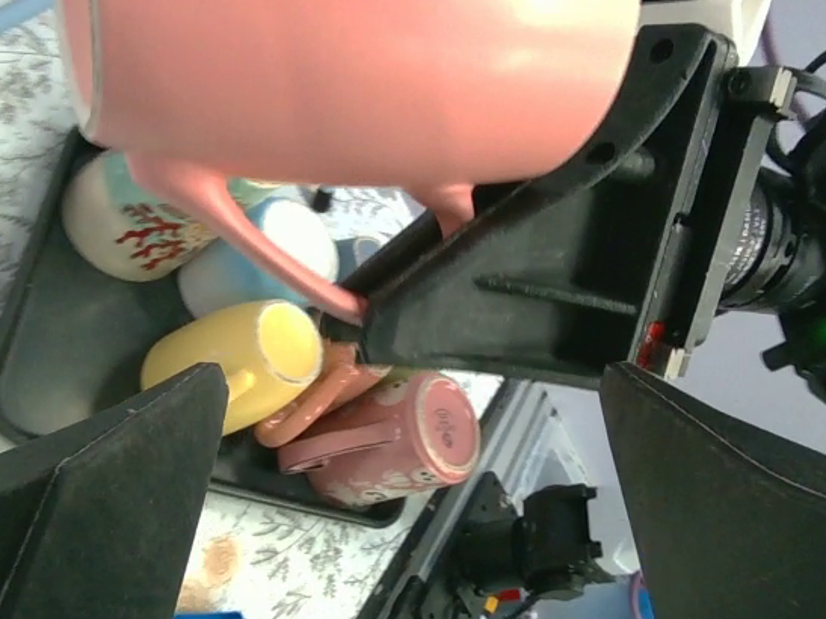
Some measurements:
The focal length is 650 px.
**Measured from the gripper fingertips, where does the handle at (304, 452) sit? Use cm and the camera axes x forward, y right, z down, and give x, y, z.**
(31.0, -8.4, 9.9)

